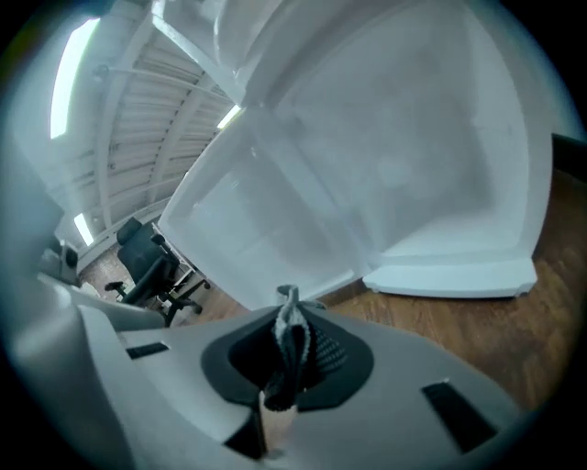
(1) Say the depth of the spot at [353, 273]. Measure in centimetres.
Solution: Around 23.6 centimetres.
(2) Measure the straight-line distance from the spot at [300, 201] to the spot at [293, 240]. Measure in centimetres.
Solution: Best guess: 7.1 centimetres.
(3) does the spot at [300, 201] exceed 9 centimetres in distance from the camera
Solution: yes
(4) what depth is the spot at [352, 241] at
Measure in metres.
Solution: 0.207 metres, roughly.
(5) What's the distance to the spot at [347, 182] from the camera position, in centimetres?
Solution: The depth is 16.9 centimetres.
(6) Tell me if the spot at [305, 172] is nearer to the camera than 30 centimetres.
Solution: yes
